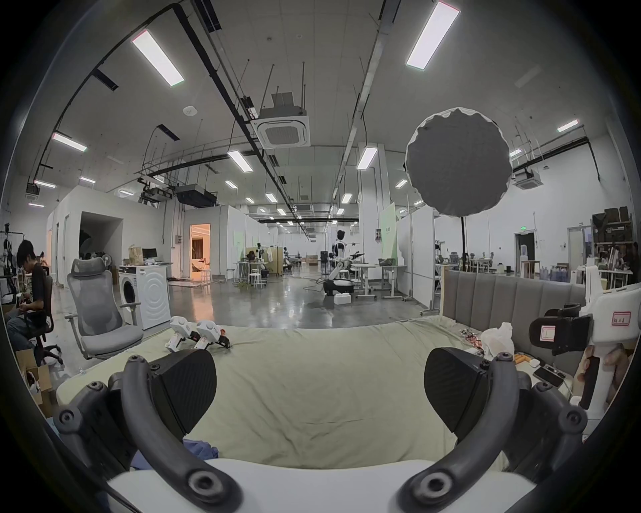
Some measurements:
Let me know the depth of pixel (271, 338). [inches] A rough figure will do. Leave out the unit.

40

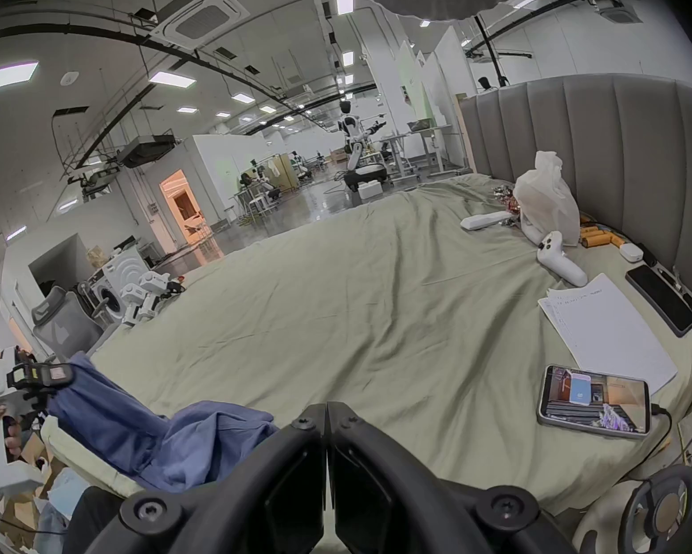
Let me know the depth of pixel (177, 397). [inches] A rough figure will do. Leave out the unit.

15

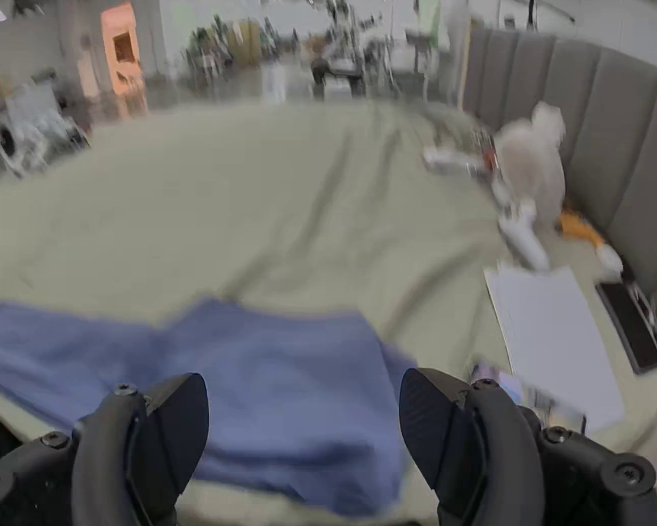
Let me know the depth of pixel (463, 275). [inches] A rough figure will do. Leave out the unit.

13

